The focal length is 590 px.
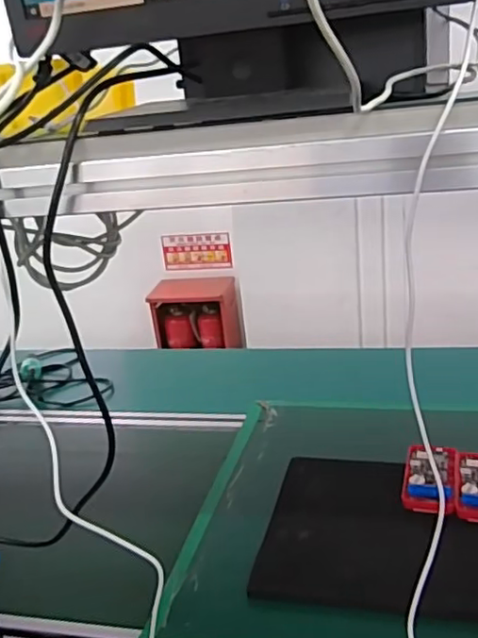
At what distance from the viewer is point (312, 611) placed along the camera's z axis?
0.590 m

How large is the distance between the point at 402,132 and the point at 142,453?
0.728 m

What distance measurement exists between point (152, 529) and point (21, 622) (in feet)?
1.049

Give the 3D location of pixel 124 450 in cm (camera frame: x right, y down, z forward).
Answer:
(-18.1, 21.4, 97.3)

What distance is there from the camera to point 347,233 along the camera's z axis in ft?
6.505

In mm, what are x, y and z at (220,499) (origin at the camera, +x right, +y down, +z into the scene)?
(-22, 236, 776)

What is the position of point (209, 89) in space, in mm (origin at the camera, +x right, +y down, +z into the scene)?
(-23, -199, 517)

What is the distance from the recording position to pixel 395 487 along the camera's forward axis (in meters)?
0.722

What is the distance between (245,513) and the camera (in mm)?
729

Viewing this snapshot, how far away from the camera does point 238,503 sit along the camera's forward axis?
753mm

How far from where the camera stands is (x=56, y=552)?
785 mm

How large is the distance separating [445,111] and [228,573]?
50.9cm

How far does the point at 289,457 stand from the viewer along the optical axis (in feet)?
2.725

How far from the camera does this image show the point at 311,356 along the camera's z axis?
203.6cm

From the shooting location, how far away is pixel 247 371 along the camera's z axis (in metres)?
2.158

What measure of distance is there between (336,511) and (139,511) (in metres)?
0.372
